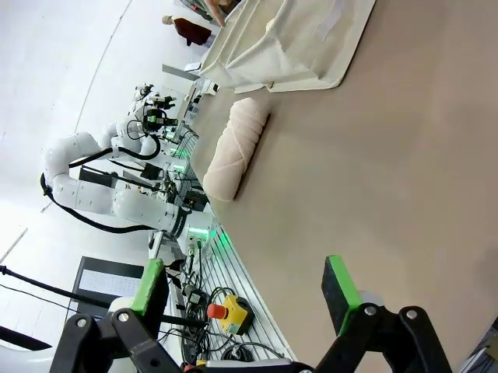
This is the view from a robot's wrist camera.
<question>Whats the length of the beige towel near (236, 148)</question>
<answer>8.5 inches</answer>
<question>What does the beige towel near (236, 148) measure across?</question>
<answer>3.1 inches</answer>
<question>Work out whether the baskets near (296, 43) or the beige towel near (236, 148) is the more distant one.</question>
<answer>The beige towel</answer>
